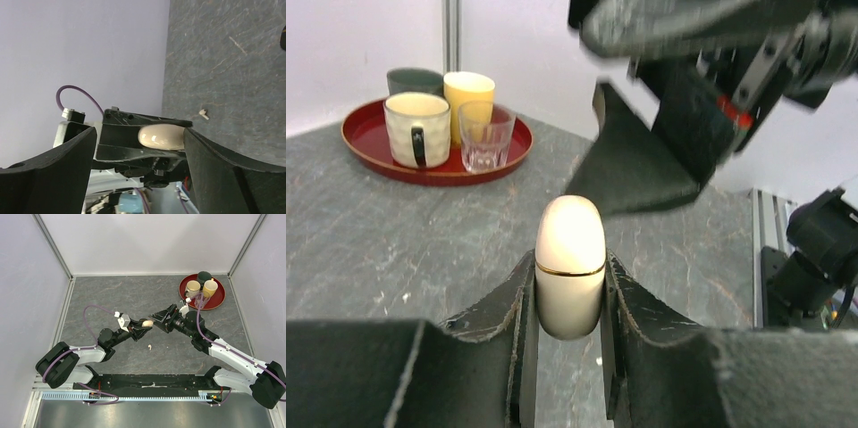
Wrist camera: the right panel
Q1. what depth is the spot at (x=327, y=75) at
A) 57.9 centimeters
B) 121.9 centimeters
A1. A

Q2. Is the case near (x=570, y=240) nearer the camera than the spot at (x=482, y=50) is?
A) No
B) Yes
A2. B

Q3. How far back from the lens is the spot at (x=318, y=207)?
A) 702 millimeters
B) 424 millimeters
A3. B

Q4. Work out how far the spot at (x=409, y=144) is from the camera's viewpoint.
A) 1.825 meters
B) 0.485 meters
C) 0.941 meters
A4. B

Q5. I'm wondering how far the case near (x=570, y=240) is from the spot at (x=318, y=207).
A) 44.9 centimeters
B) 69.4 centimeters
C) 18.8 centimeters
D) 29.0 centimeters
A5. A

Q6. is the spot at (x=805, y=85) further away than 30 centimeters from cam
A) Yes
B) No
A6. B

